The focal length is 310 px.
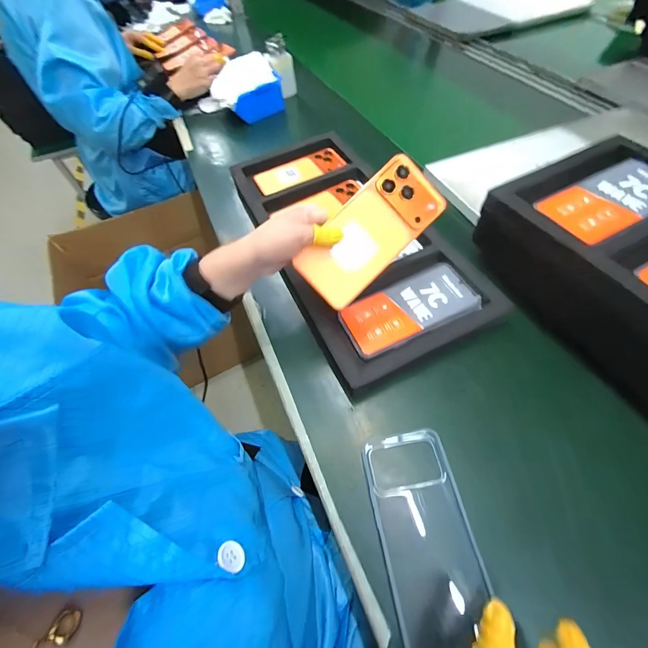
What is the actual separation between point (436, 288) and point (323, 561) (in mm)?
360

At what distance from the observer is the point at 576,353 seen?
0.342m

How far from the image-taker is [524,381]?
35.8 centimetres

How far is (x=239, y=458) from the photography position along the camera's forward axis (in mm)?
288

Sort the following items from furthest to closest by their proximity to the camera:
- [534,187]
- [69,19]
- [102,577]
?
[69,19] > [534,187] > [102,577]

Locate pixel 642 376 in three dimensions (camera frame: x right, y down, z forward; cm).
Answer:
(30.1, 5.0, 29.5)

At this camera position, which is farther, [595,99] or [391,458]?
[595,99]

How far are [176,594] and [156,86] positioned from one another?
910 mm

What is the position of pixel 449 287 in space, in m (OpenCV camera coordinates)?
(0.161, -0.047, 0.398)

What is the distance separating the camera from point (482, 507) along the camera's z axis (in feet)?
1.030

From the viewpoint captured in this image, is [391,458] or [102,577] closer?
[102,577]

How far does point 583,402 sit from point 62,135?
1.672 metres

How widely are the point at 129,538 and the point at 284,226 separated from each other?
0.259 metres

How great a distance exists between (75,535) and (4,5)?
980 mm

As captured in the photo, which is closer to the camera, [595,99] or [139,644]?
[139,644]

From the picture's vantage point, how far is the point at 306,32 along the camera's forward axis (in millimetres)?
1318

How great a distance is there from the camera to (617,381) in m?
0.315

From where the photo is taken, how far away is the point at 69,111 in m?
0.699

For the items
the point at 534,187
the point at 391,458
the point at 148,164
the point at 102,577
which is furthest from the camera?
the point at 148,164

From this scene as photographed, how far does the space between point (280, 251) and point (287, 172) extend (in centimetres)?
33.8

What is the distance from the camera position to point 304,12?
4.114 feet

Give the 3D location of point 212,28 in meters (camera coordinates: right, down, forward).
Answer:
(-0.395, -1.050, 1.108)

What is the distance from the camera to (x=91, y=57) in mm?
658
